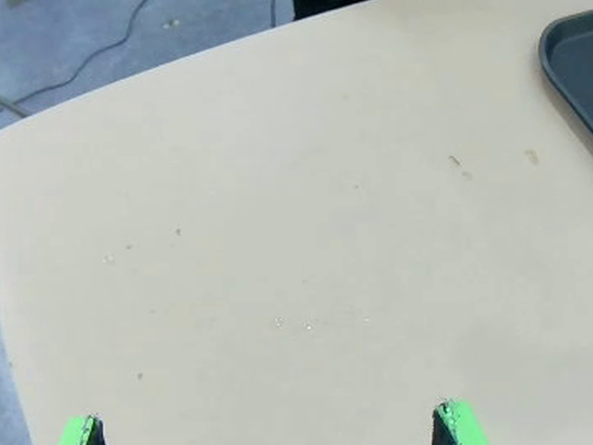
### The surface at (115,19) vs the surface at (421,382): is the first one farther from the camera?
yes

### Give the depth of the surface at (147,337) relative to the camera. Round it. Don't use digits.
thirty-four centimetres

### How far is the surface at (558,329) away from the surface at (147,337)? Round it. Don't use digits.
twenty-five centimetres

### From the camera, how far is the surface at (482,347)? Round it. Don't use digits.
thirty-three centimetres

